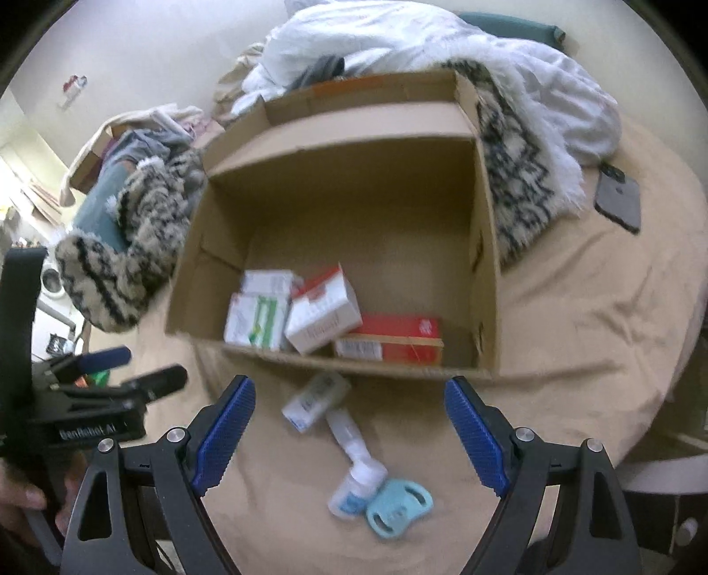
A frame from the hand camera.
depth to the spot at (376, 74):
24.1 centimeters
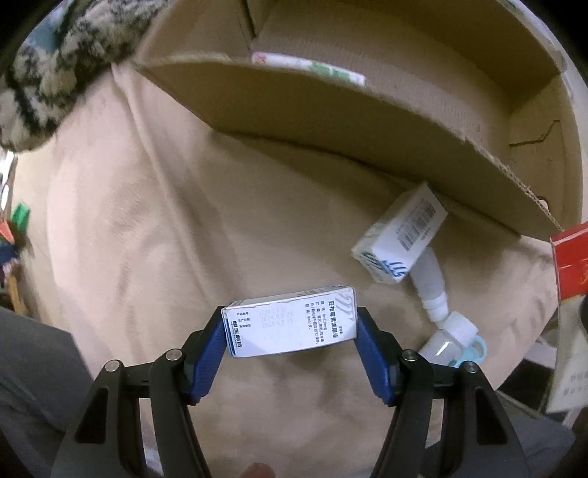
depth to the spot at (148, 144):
12.2 centimeters
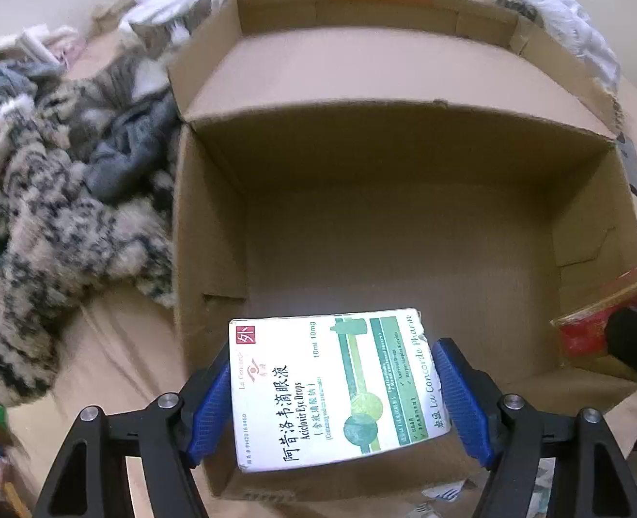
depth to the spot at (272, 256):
19.8 centimeters
